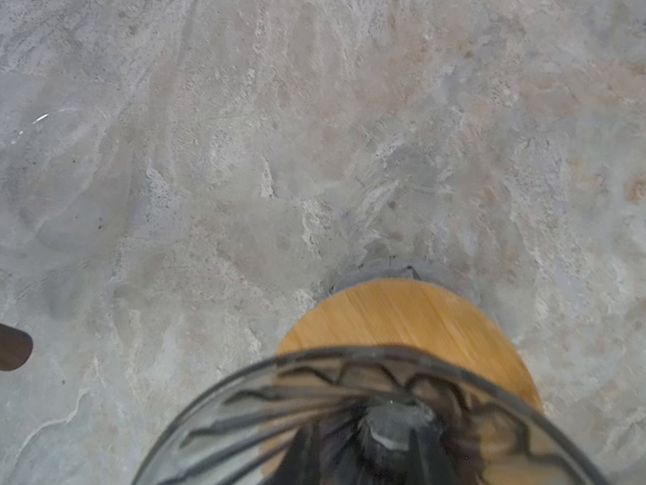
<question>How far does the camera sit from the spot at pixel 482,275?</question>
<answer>That's 24.3cm.</answer>
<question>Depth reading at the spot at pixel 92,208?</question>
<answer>Approximately 30.6cm.</answer>
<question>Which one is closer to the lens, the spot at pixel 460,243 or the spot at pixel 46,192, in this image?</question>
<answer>I'd say the spot at pixel 460,243.</answer>
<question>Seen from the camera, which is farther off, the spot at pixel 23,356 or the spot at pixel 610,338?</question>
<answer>The spot at pixel 23,356, it's more distant.</answer>
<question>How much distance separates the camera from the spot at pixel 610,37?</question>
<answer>Roughly 22.0cm.</answer>
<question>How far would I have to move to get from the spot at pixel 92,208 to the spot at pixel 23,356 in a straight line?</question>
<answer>Approximately 9.1cm.</answer>
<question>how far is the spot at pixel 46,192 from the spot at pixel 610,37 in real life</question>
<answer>Best guess: 37.0cm.</answer>
